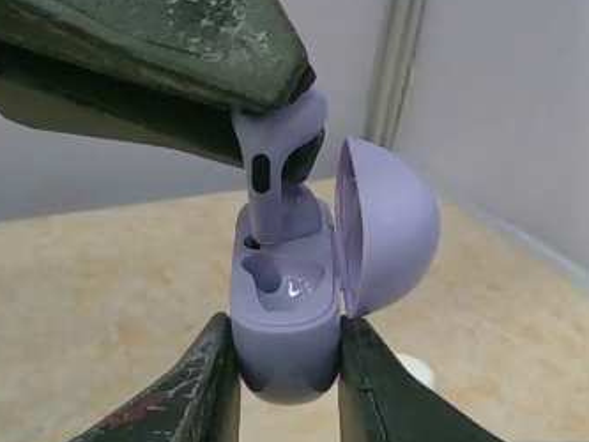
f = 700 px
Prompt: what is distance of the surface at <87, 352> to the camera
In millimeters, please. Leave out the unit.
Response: 498

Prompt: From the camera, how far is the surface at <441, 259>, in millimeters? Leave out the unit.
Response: 697

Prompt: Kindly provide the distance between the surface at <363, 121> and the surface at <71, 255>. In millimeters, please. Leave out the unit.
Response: 448

